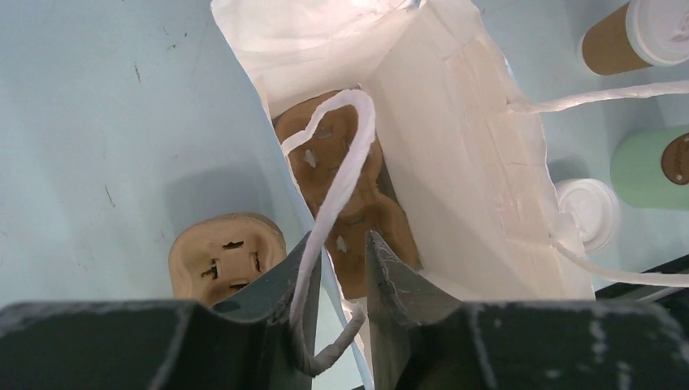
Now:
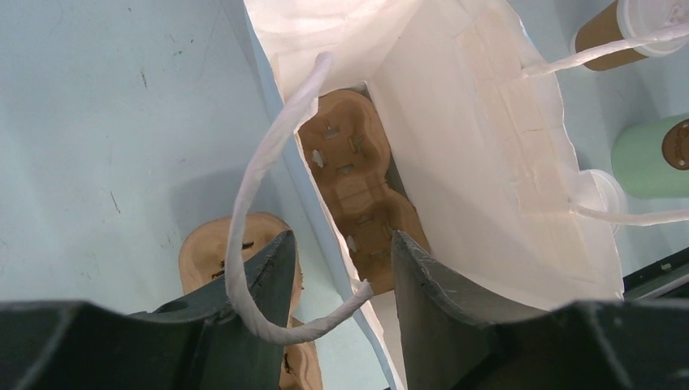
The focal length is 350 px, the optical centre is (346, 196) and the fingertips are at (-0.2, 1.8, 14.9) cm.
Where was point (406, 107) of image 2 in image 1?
[397, 116]
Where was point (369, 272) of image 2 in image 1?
[358, 273]
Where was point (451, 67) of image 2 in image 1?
[440, 88]
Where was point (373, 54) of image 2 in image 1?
[364, 63]
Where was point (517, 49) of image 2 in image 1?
[503, 85]
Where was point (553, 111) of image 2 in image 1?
[537, 150]
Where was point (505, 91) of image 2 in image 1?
[491, 122]
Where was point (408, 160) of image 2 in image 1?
[399, 164]
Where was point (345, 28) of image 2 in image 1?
[330, 46]
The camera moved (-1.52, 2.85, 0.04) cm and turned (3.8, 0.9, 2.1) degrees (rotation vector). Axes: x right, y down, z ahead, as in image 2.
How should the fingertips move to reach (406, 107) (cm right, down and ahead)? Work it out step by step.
In image 1: (397, 116)
Lens distortion: small
With the camera's turn undone = (397, 116) rotated by (-3.8, -0.9, -2.1) degrees = (388, 139)
Parallax in y = 139 - 107 = 32 px
Pixels from centre = 139 - 196 = -57 px
Depth = (focal length · move down - pixels from centre · move ahead) / parallax = (350 · 2.85 - (-57) · 0.04) / 32 = (997.5 - (-2.28)) / 32 = 999.78 / 32 = 31.2 cm
Right of the camera = (x - centre x) · depth / focal length = (406 - 346) · 31.2 / 350 = 5.3 cm
Down from the camera = (y - centre y) · depth / focal length = (107 - 196) · 31.2 / 350 = -7.9 cm
From the fingertips = (right, down, depth) - fingertips = (5.3, -7.9, 31.2) - (-0.2, 1.8, 14.9) = (5.5, -9.7, 16.3) cm
Would closing now pinch that exact spot? no
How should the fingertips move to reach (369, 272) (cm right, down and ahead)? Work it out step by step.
In image 1: (358, 273)
Lens distortion: small
With the camera's turn undone = (358, 273) rotated by (-3.8, -0.9, -2.1) degrees = (356, 297)
Parallax in y = 297 - 272 = 25 px
Pixels from centre = 297 - 196 = 101 px
Depth = (focal length · move down - pixels from centre · move ahead) / parallax = (350 · 2.85 - 101 · 0.04) / 25 = (997.5 - 4.04) / 25 = 993.46 / 25 = 39.7 cm
Right of the camera = (x - centre x) · depth / focal length = (369 - 346) · 39.7 / 350 = 2.6 cm
Down from the camera = (y - centre y) · depth / focal length = (272 - 196) · 39.7 / 350 = 8.6 cm
From the fingertips = (right, down, depth) - fingertips = (2.6, 8.6, 39.7) - (-0.2, 1.8, 14.9) = (2.8, 6.8, 24.8) cm
Would closing now pinch that exact spot? no
